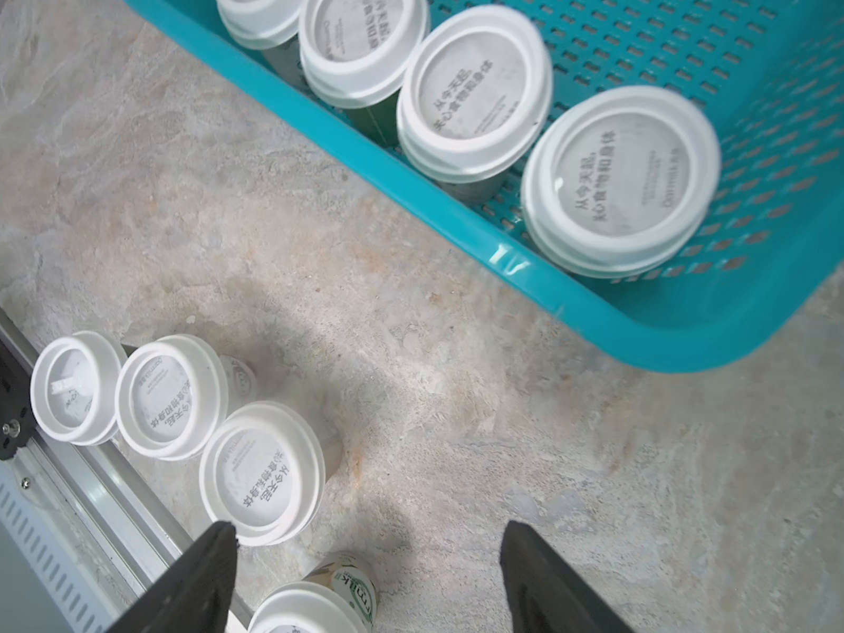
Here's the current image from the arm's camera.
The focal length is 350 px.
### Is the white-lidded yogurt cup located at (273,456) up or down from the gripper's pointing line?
down

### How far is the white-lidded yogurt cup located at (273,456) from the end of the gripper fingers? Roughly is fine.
0.11m

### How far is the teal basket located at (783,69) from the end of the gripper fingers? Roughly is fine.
0.29m

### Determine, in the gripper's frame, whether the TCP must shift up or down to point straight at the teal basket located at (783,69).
up

